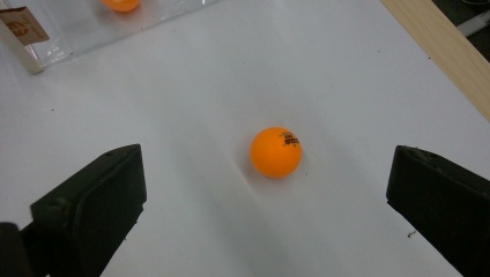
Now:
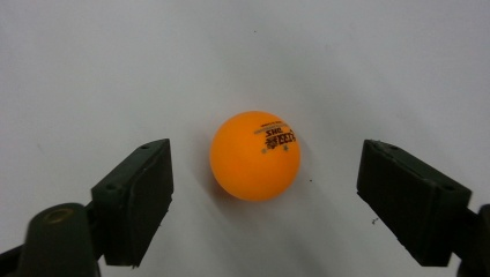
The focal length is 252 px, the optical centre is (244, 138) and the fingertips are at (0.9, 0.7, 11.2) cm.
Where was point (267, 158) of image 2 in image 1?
[285, 149]
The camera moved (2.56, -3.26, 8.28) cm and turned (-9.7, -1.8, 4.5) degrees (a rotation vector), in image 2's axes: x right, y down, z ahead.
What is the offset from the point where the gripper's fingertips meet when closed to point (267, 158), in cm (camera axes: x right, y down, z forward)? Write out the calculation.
Match in image 1: (285, 149)
Lens distortion: small
Without the rotation = (285, 149) rotated by (9.7, 1.8, -4.5) degrees = (293, 103)
Shift in y = 103 − 158 = -55 px
Pixels from centre = 103 − 138 = -35 px
Depth = (focal length × move down − pixels from centre × move ahead) ÷ shift = (252 × (-3.26) − (-35) × 8.28) ÷ (-55) = (-821.52 − (-289.8)) ÷ (-55) = -531.72 ÷ (-55) = 9.7 cm
Right of the camera = (x − centre x) × depth ÷ focal length = (267 − 244) × 9.7 ÷ 252 = 0.9 cm
Down from the camera = (y − centre y) × depth ÷ focal length = (158 − 138) × 9.7 ÷ 252 = 0.8 cm
From the fingertips = (right, down, depth) − fingertips = (0.9, 0.8, 9.7) − (0.9, 0.7, 11.2) = (0.0, 0.1, -1.5) cm
Between the fingers? yes
